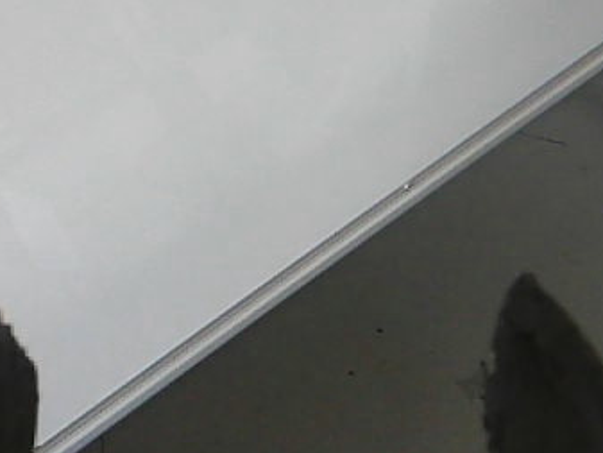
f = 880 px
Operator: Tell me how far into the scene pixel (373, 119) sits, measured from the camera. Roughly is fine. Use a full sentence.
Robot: The depth of pixel (373, 119) is 46 cm.
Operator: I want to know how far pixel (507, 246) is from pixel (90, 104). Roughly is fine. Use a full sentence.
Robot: Between pixel (507, 246) and pixel (90, 104), the distance is 93 cm.
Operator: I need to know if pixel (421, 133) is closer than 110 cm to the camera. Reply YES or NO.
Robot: YES
